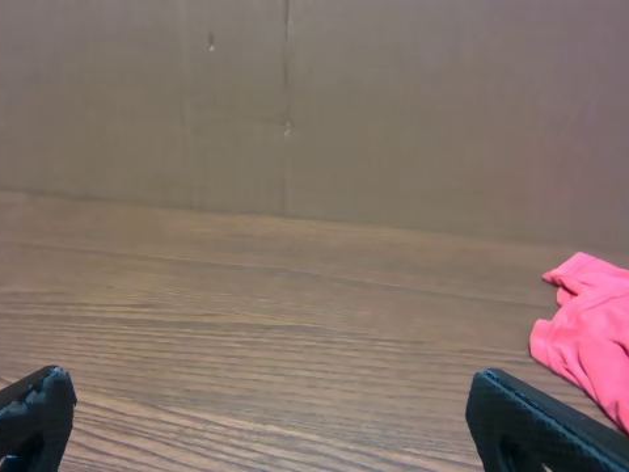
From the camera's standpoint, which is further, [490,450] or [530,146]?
[530,146]

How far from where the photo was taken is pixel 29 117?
61.6 centimetres

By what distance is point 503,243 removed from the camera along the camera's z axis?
60.8cm

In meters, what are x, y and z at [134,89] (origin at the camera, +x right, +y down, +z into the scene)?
(-0.258, -0.209, 0.582)

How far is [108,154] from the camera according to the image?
2.068 ft

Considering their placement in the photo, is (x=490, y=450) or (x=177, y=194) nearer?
(x=490, y=450)

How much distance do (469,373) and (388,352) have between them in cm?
6.7

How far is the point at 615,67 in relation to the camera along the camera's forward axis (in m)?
0.52

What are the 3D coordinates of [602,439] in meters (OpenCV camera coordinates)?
(0.042, 0.030, 0.066)

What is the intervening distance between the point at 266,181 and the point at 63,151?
0.33 m

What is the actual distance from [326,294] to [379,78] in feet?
0.94

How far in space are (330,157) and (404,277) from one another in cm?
20.0

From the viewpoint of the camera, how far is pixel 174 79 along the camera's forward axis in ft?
1.87

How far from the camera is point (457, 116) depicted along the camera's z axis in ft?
1.84

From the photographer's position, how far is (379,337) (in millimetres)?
403

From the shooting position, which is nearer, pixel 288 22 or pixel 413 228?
pixel 288 22

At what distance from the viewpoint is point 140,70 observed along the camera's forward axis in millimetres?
569

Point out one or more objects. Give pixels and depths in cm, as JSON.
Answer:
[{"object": "coral-red garment", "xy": [623, 344], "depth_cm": 39.6}, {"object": "brown cardboard wall", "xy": [287, 106], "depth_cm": 57.5}]
